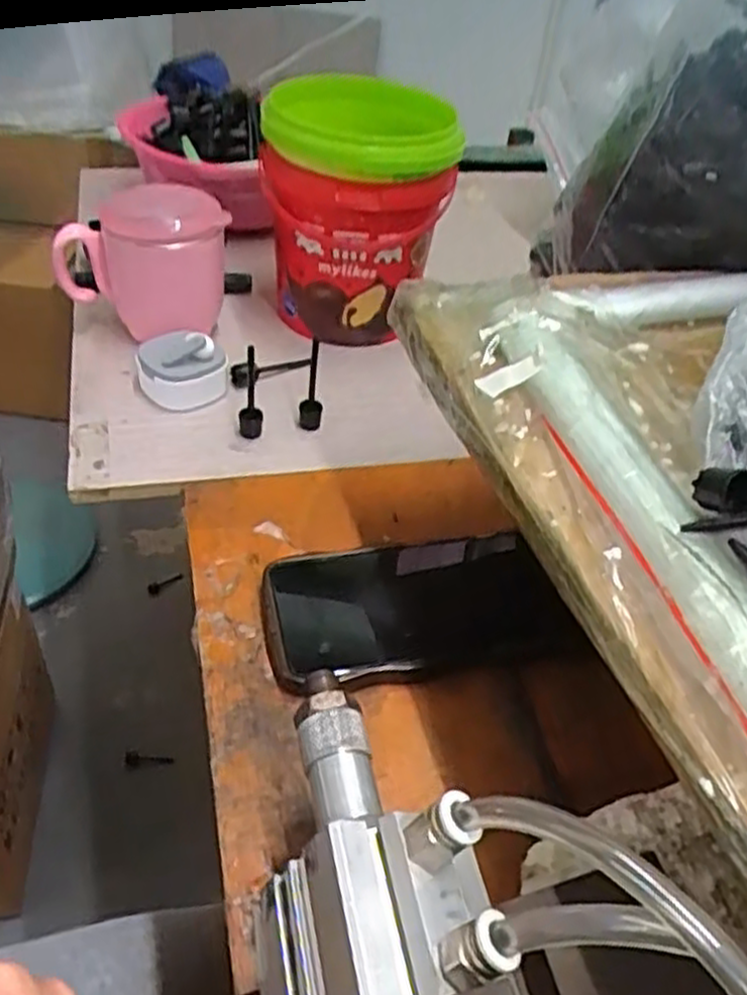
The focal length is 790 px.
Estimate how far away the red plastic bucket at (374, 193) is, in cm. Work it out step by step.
Edge pixels: (362, 75), (362, 346)
True size ≈ 19.5 cm
Apparent size = 346 - 75 = 271 px
Distance = focal length × true size / apparent size = 790 × 19.5 / 271 = 56.8 cm
